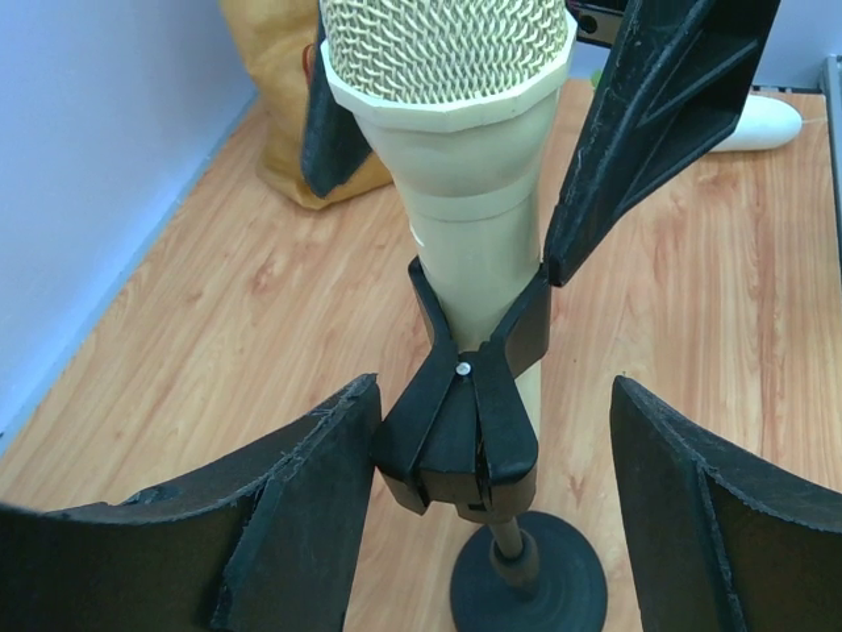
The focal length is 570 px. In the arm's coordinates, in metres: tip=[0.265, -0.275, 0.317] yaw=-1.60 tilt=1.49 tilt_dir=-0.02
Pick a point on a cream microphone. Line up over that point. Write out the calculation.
Cream microphone: pixel (445, 69)
Spot straight below the gripper: (494, 387)
Offset right in the picture ≈ 0.002 m
Offset up in the picture ≈ 0.018 m
Picture right, in the arm's axes = (cos(yaw), sin(yaw)) = (cos(-1.60), sin(-1.60)) = (-0.029, -1.000)
Picture up, in the arm's axes = (-sin(yaw), cos(yaw)) = (1.000, -0.029)
Move = offset right × picture right + offset up × picture up = 0.002 × (-0.029, -1.000) + 0.018 × (1.000, -0.029) = (0.018, -0.003) m
Goal = tip + move = (0.265, -0.275) + (0.018, -0.003) = (0.283, -0.278) m
Distance to move = √(0.018² + (-0.003)²) = 0.018 m
Lined up to begin with (within 0.02 m)? 0.018 < 0.02, so yes
